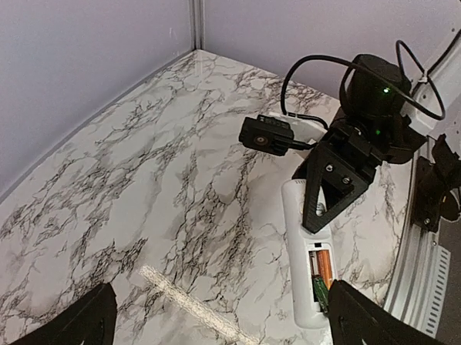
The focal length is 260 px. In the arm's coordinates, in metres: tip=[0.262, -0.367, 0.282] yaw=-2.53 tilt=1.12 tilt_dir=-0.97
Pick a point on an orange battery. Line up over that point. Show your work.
Orange battery: pixel (323, 254)
Going straight down, the gripper lands at: (217, 334)
Error right in the picture ≈ 0.092 m
Error up in the picture ≈ 0.055 m
Picture right, in the arm's axes = (cos(yaw), sin(yaw)) = (cos(-2.53), sin(-2.53)) = (-0.819, -0.574)
Picture up, in the arm's axes = (-sin(yaw), cos(yaw)) = (0.574, -0.819)
Move = error right * picture right + error up * picture up = 0.092 * (-0.819, -0.574) + 0.055 * (0.574, -0.819) = (-0.044, -0.098) m
Target = tip + move = (0.262, -0.367) + (-0.044, -0.098) = (0.218, -0.465) m
Length of the move = sqrt((-0.044)^2 + (-0.098)^2) = 0.107 m
Lined up to begin with (within 0.02 m)? 0.107 >= 0.02, so no
